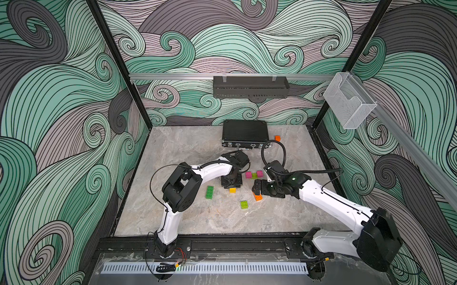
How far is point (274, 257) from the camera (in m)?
0.728
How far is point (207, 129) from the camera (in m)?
1.225
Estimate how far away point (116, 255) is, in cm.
73.4
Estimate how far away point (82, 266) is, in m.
0.684
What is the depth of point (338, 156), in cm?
103.4
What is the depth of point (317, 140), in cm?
122.4
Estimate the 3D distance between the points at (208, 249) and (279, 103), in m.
0.923
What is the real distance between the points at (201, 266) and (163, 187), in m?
0.419
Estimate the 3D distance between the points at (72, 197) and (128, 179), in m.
0.368
